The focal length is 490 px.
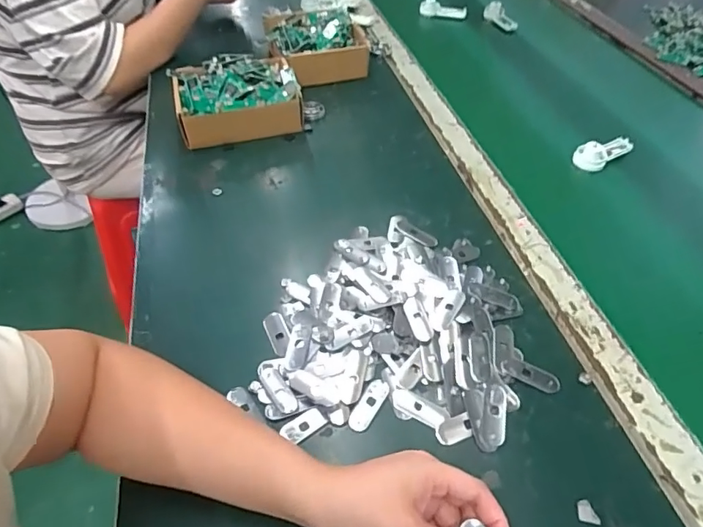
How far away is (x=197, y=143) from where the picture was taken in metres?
0.651

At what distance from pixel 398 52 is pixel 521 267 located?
50.5cm

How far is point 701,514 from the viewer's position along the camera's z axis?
1.154ft

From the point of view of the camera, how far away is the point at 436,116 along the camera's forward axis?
0.714 meters

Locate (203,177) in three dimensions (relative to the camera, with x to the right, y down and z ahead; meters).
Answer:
(-0.188, -0.109, 0.619)

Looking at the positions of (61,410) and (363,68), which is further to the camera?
(363,68)

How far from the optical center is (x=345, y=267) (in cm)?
51.1

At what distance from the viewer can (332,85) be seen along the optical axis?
2.545 ft

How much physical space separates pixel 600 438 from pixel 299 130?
51.6cm

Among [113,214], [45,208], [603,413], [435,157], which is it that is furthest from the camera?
[45,208]

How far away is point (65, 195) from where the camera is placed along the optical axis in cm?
151.1

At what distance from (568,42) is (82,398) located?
40.34 inches

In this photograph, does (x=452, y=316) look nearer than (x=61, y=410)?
No

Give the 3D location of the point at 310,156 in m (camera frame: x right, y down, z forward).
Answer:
(-0.055, -0.144, 0.656)

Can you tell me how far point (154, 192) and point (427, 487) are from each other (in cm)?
46.5

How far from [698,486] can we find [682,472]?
12 mm

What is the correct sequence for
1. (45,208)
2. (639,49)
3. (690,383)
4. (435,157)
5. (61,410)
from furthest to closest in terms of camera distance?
1. (45,208)
2. (639,49)
3. (435,157)
4. (690,383)
5. (61,410)

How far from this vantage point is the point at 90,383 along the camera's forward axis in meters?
0.356

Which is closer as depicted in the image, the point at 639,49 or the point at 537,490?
the point at 537,490

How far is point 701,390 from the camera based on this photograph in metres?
0.450

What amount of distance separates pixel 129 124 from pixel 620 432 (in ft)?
2.981

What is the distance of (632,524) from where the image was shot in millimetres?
350

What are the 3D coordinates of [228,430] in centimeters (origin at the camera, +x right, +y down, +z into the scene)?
(-8.8, 12.0, 35.0)
